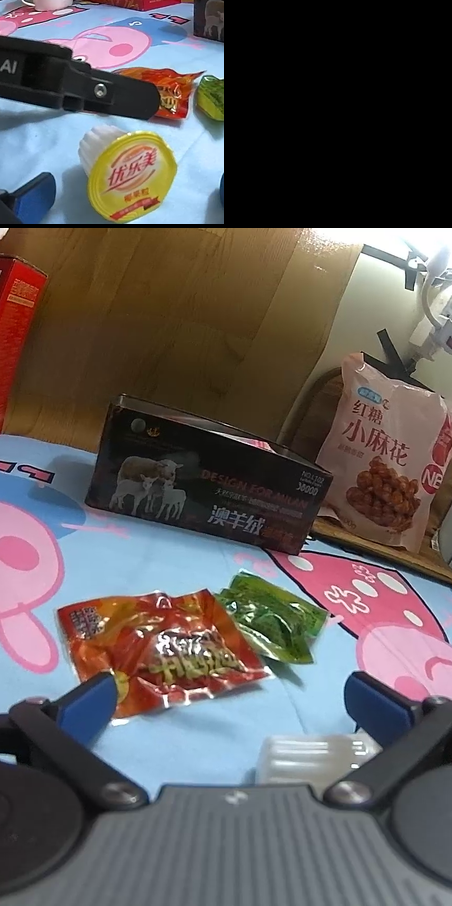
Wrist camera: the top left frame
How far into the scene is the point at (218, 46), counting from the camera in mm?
312 mm from the camera.

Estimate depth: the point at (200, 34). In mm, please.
Roughly 345 mm.

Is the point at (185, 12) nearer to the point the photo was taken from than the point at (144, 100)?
Nope.

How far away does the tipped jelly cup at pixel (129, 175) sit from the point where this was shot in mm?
Approximately 119 mm.

